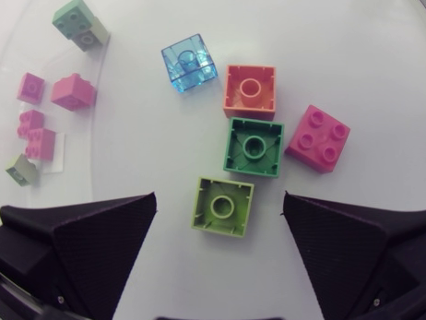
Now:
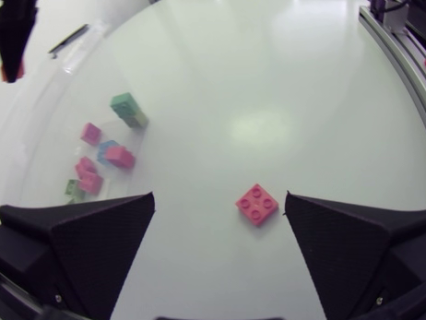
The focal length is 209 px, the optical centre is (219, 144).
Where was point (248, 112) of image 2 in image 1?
[263, 6]
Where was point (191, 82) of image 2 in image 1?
out of view
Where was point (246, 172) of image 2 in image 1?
[283, 84]
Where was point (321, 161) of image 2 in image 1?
[375, 72]
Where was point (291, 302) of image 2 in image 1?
hidden
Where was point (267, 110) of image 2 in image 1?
[290, 3]
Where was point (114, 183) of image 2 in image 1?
[71, 137]
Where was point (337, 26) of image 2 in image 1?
out of view
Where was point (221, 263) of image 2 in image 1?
[272, 233]
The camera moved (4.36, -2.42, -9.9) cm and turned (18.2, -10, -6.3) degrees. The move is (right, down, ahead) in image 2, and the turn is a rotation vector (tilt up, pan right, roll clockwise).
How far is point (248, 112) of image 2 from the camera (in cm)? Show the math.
Match in image 1: (263, 6)
Lens distortion: too large to triangulate
Depth by eye ≈ 28.3 cm
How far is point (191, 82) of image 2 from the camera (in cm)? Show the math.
Match in image 1: out of view, so can't triangulate
Depth by eye ≈ 35.1 cm
